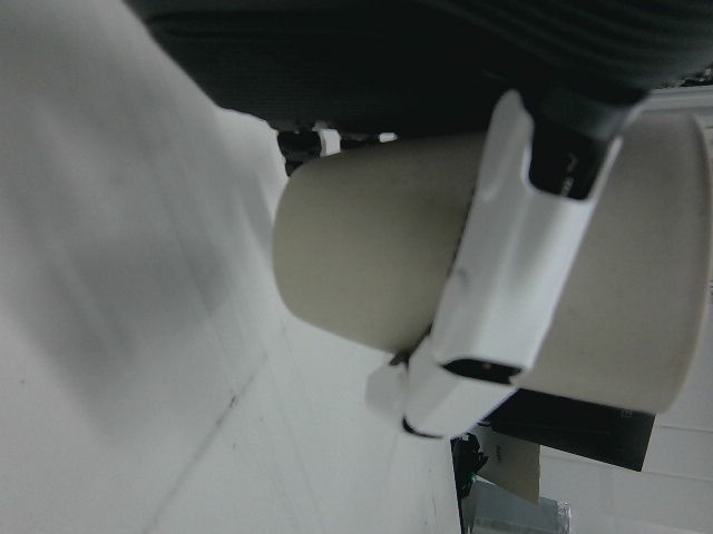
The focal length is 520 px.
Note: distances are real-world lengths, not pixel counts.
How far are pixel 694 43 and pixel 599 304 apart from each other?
0.045 m

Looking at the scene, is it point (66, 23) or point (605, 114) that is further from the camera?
point (66, 23)

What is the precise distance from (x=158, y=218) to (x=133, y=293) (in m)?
0.034

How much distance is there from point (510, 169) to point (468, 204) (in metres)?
0.026

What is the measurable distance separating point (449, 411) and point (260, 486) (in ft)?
0.806

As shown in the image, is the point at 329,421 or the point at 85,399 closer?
the point at 85,399

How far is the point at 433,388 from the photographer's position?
9.5 centimetres

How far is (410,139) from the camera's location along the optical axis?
0.377 ft

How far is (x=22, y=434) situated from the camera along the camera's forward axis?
16.9 cm

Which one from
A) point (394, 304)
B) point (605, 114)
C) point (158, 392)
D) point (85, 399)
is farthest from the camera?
point (158, 392)

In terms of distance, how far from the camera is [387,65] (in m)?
0.080

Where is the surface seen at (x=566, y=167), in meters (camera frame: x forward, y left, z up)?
(0.071, -0.029, 0.013)

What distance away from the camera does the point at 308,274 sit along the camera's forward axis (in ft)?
0.387

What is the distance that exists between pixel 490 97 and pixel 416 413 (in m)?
0.061

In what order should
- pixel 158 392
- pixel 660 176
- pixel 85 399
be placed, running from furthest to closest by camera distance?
pixel 158 392 → pixel 85 399 → pixel 660 176

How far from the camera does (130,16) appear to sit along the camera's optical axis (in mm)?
204

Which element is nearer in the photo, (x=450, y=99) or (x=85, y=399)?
(x=450, y=99)

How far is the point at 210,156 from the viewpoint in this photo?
250 mm

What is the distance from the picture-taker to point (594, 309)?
0.089 meters

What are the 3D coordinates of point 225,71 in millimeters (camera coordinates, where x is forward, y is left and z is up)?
(86, 22, 32)

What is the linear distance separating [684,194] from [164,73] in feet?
0.673

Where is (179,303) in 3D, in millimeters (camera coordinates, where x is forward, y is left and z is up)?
(235, 82, -18)

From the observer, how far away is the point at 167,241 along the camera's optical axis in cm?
22.7
